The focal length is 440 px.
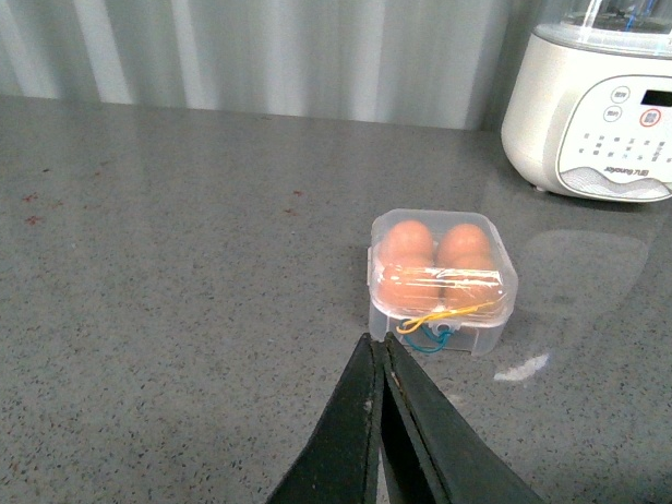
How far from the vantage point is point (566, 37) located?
18.20 inches

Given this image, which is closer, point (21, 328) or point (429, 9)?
point (21, 328)

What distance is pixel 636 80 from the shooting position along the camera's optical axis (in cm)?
42.7

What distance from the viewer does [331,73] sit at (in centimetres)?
71.0

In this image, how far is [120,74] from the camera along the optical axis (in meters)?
0.729

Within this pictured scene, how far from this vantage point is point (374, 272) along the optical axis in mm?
302

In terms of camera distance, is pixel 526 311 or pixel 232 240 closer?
pixel 526 311

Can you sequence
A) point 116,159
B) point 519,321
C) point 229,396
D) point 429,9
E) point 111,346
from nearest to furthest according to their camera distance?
point 229,396 < point 111,346 < point 519,321 < point 116,159 < point 429,9

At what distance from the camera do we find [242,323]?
0.322 m

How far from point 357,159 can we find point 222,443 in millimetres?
437

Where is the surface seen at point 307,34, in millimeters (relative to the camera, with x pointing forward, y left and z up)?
(680, 45, 340)

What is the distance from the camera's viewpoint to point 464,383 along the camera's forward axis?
0.289m

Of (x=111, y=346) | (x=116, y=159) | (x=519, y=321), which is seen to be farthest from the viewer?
(x=116, y=159)

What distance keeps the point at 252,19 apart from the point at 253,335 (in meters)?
0.557

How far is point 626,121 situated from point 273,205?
0.377 meters

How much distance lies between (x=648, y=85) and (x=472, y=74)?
30.8cm

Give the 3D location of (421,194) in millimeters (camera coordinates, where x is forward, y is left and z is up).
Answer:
(522, -102, 68)

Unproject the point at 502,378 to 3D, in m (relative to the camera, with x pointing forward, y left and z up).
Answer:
(0.295, -0.113, -0.086)

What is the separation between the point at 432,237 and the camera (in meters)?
0.330

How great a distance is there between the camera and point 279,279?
1.207ft

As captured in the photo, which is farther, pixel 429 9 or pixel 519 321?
pixel 429 9

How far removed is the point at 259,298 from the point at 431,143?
44.3 centimetres

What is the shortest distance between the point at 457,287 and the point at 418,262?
0.103ft
